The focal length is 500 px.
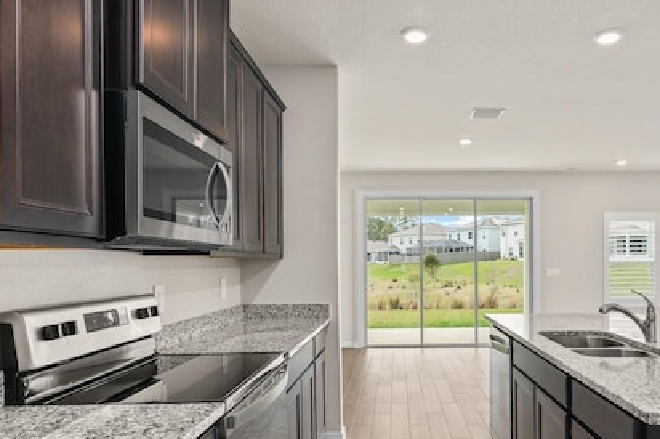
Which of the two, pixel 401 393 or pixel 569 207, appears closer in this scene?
pixel 401 393

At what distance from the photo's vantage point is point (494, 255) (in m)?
7.20

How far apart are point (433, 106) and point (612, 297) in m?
4.67

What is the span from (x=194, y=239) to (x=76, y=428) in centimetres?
69

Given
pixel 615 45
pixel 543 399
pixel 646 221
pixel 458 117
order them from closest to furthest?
pixel 543 399 < pixel 615 45 < pixel 458 117 < pixel 646 221

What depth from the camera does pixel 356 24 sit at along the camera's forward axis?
2838 mm

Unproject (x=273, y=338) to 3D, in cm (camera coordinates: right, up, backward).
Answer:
(-28, -61, -259)

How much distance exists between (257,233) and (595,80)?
2618mm

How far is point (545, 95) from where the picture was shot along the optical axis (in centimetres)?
385

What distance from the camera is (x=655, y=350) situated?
2006 mm

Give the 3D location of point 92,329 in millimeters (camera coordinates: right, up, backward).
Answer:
(-801, -380, -1840)

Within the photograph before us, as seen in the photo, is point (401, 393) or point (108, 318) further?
point (401, 393)

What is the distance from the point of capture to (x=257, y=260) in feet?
11.7

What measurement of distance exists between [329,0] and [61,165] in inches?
69.2

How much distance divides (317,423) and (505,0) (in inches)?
103

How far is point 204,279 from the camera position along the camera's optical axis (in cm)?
306

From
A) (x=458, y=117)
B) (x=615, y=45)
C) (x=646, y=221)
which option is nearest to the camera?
(x=615, y=45)

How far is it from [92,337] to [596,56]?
10.3ft

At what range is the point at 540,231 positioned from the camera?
23.2 ft

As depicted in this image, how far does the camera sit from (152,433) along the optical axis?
4.02 ft

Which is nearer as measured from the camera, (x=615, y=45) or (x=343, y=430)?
(x=615, y=45)

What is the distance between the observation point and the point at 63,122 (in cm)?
129

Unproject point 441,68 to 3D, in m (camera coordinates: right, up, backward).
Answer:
(0.76, 1.02, -3.39)
